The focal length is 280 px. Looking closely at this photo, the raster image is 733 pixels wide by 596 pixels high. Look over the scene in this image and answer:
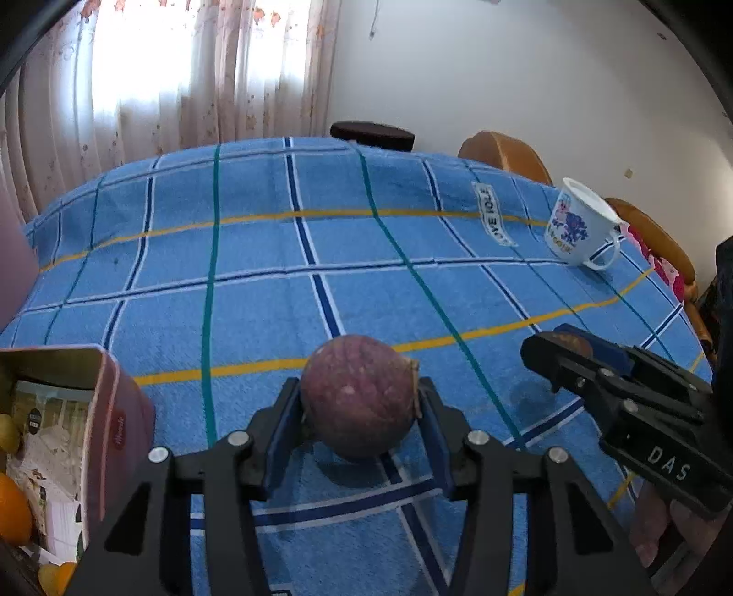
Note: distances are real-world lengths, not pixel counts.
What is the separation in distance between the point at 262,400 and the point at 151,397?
66 millimetres

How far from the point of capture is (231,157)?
0.236 m

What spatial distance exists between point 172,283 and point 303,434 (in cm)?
15.1

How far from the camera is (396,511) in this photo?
0.101 m

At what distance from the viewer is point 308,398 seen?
98mm

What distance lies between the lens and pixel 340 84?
5.755ft

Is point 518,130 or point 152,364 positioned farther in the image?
point 518,130

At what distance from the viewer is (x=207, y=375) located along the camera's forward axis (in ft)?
0.440

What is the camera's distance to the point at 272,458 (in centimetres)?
7.2

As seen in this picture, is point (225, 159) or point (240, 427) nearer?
point (240, 427)

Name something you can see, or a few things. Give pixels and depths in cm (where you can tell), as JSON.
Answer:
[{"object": "purple fruit", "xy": [359, 397], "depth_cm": 9.1}, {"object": "tin", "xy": [98, 413]}, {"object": "desk", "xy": [320, 257], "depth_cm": 21.6}]

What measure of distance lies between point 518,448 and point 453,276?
14.5 centimetres

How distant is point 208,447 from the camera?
4.26 inches

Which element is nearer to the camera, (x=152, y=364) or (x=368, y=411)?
(x=368, y=411)

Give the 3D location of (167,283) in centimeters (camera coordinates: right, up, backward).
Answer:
(-14.5, 2.3, -17.6)

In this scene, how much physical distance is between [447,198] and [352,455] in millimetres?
287

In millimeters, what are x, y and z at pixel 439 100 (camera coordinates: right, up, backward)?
(647, 1707, -1698)

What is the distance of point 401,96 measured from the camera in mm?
1749
